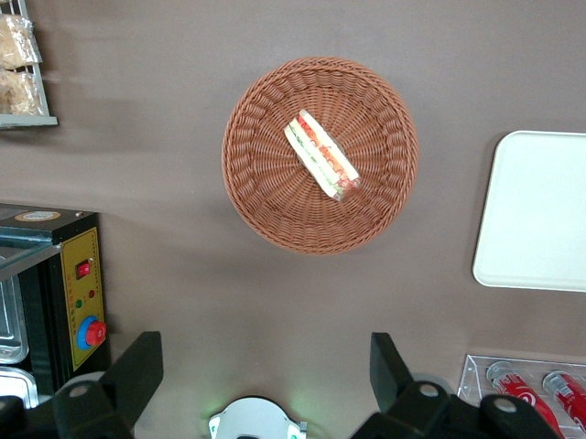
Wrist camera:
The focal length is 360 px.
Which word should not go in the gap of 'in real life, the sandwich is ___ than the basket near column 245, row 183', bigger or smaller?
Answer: bigger
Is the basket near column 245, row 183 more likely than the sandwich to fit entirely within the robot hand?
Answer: no
